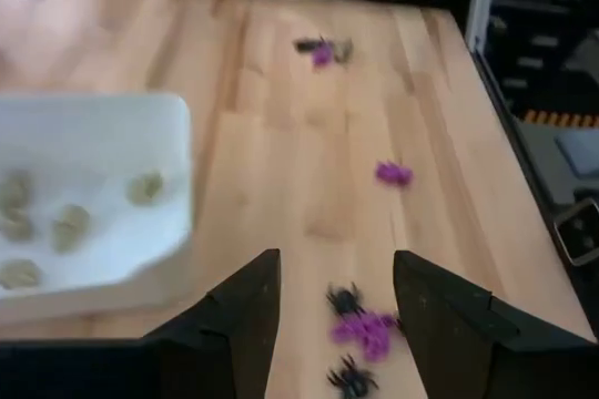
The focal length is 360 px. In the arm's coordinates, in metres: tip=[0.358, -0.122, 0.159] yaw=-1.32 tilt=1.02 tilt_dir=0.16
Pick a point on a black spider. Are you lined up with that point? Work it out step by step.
Black spider: pixel (343, 298)
Going straight down, the gripper lands at: (286, 380)
Error right in the picture ≈ 0.039 m
Error up in the picture ≈ 0.056 m
Picture right, in the arm's axes = (cos(yaw), sin(yaw)) = (cos(-1.32), sin(-1.32)) = (0.248, -0.969)
Picture up, in the arm's axes = (-sin(yaw), cos(yaw)) = (0.969, 0.248)
Move = error right · picture right + error up · picture up = 0.039 · (0.248, -0.969) + 0.056 · (0.969, 0.248) = (0.064, -0.024) m
New position = tip + move = (0.358, -0.122) + (0.064, -0.024) = (0.422, -0.146) m
Distance to move = √(0.064² + (-0.024)²) = 0.068 m
Lined up (within 0.02 m)? 0.068 ≥ 0.02, so no
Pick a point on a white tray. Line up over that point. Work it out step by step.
White tray: pixel (87, 140)
Going straight down, the gripper lands at: (286, 380)
Error right in the picture ≈ -0.165 m
Error up in the picture ≈ 0.156 m
Picture right, in the arm's axes = (cos(yaw), sin(yaw)) = (cos(-1.32), sin(-1.32)) = (0.248, -0.969)
Picture up, in the arm's axes = (-sin(yaw), cos(yaw)) = (0.969, 0.248)
Move = error right · picture right + error up · picture up = -0.165 · (0.248, -0.969) + 0.156 · (0.969, 0.248) = (0.110, 0.199) m
New position = tip + move = (0.358, -0.122) + (0.110, 0.199) = (0.468, 0.077) m
Distance to move = √(0.110² + 0.199²) = 0.227 m
Lined up to begin with (within 0.02 m)? 0.227 ≥ 0.02, so no
